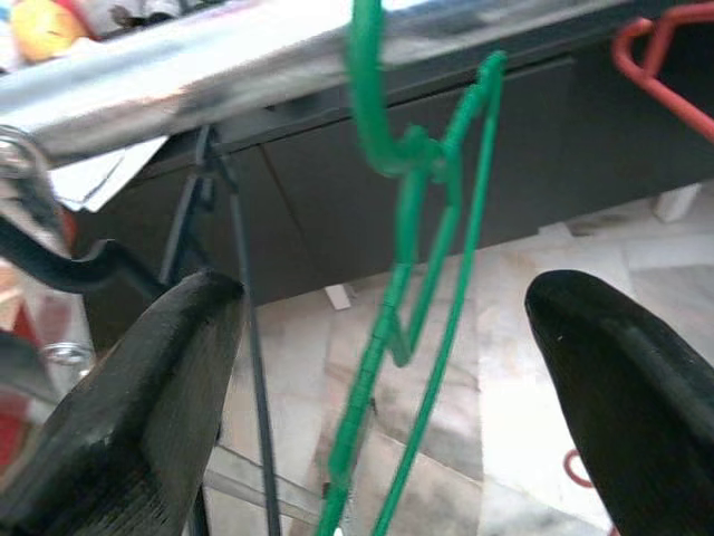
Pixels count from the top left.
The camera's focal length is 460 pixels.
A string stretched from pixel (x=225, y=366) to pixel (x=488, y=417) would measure 831 mm.
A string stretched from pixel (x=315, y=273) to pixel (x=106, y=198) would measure 345 mm.
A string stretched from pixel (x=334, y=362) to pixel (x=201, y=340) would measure 913 mm.
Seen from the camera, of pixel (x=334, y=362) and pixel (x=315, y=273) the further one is pixel (x=334, y=362).
